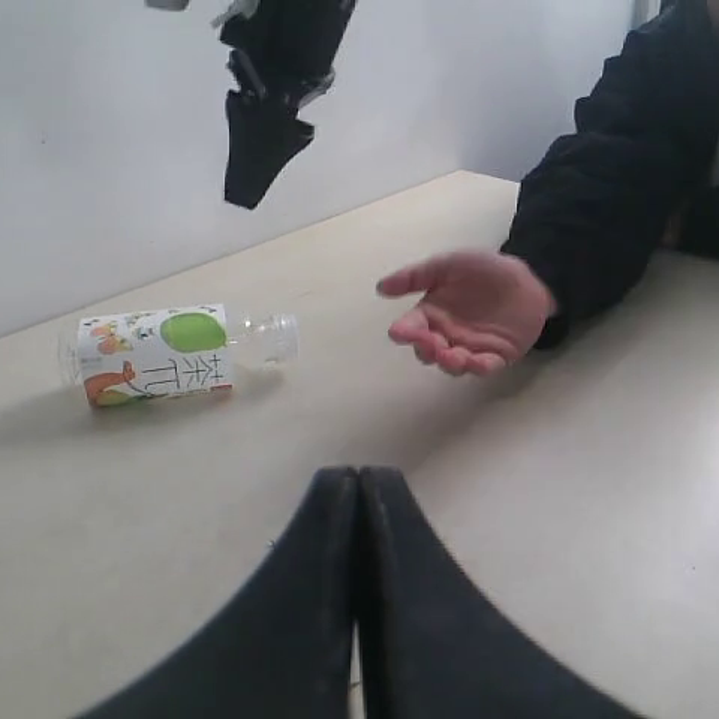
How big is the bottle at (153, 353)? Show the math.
Real span ≈ 18.7 cm
Opposite edges: (61, 367), (297, 333)
Apparent span = sqrt((297 - 61)^2 + (367 - 333)^2) = 238 px
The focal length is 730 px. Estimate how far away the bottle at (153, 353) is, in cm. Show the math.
Distance from the camera = focal length * real span / apparent span = 730 * 18.7 / 238 = 57.4 cm
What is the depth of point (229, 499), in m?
0.49
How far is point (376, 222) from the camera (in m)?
0.94
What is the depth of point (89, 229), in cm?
72.5
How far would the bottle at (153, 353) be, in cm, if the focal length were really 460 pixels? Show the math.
Distance from the camera = focal length * real span / apparent span = 460 * 18.7 / 238 = 36.1 cm
